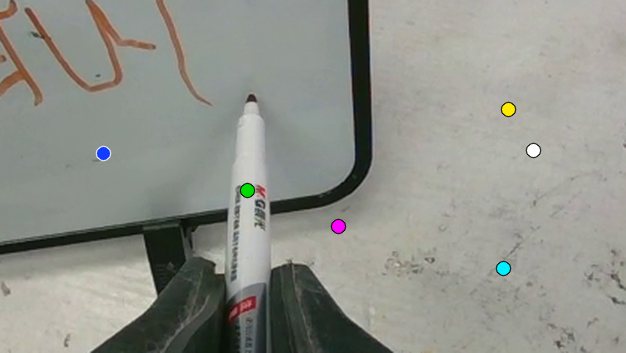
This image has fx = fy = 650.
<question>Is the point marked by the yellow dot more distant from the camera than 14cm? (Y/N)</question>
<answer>Y</answer>
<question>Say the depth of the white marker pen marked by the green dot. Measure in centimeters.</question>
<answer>15.7cm</answer>
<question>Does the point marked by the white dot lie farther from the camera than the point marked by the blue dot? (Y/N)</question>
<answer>Y</answer>
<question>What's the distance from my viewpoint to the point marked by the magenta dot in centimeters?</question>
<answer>25.0cm</answer>
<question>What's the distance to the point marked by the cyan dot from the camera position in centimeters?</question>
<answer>24.3cm</answer>
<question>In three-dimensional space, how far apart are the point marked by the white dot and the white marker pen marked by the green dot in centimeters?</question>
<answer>14.5cm</answer>
